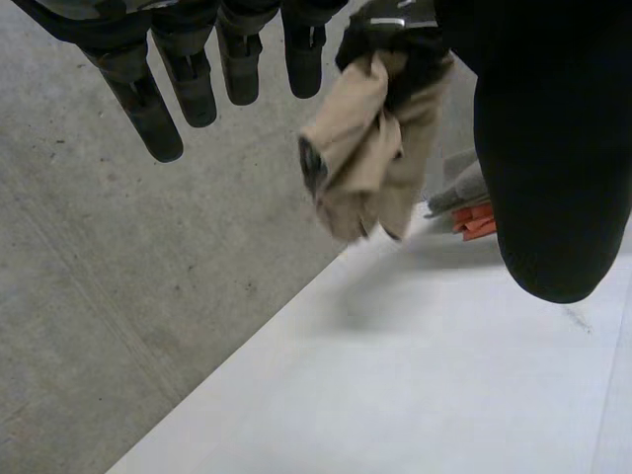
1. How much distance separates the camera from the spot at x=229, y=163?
about 28.5 in
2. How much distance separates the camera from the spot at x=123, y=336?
about 22.7 in
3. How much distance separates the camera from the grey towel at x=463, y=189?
about 23.5 in
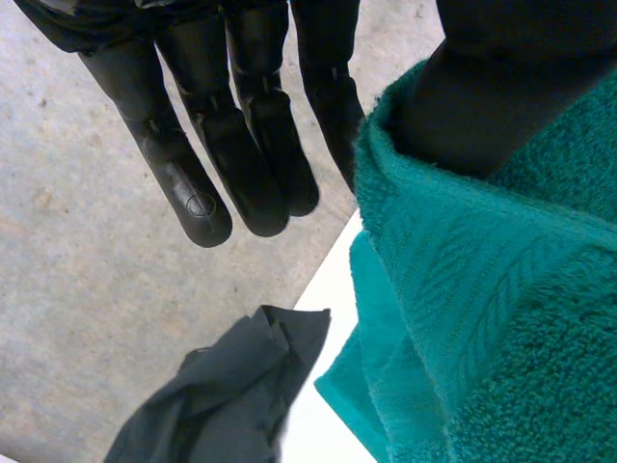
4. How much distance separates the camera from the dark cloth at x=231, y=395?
about 15.1 in
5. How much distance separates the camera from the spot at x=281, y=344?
about 16.2 in
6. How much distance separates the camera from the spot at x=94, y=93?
about 22.4 in
